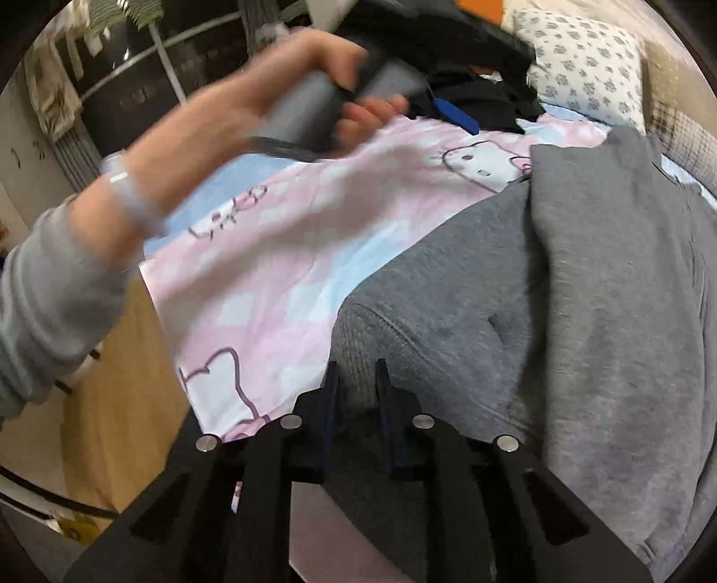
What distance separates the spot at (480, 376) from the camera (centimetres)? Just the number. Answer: 12.1
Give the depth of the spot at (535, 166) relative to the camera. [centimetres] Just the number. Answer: 20.2
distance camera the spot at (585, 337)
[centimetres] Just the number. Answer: 10.1
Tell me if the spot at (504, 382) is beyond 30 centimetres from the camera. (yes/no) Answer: no
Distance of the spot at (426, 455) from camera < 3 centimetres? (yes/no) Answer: no
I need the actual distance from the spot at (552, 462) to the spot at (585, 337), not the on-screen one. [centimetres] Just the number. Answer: 6.3
